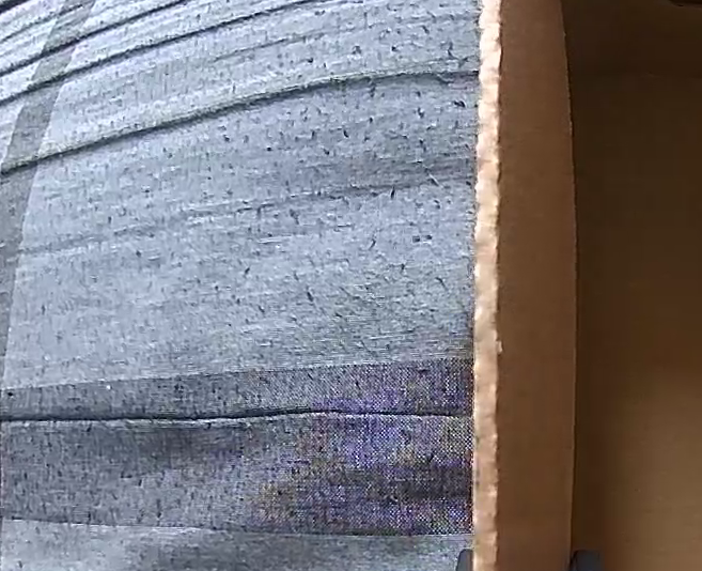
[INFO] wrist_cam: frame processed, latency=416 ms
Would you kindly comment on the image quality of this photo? The picture is a little grainy, with coloured speckling on the darker fabric near the bottom.
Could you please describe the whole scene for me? A grey fabric with darker stripes and several creases fills the left and middle of the view. On the right is the edge of a brown cardboard box, with its shadowed interior beyond. Small dark tips, probably the gripper's, show at the bottom edge.
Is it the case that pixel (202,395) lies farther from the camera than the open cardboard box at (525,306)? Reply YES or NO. YES.
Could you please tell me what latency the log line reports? 416 ms
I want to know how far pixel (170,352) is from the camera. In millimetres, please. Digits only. 234
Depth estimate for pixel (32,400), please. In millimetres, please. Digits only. 253
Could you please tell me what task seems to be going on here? Possibly reaching into a cardboard box
